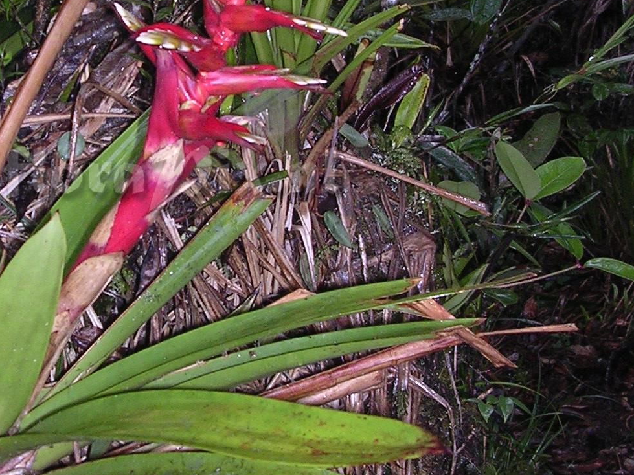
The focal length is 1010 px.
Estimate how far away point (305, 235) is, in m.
1.31
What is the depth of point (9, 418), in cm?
91.1
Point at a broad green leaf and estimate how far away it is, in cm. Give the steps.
Pixel: (241, 428)
Edges: (30, 424), (440, 444)
Size in the image = √((440 - 30)² + (444 - 424)²) = 410 px
Real size ≈ 34.7 cm
Distance from the camera = focal length · real size / size in the image = 1010 · 34.7 / 410 = 85.5 cm
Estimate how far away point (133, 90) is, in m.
1.30
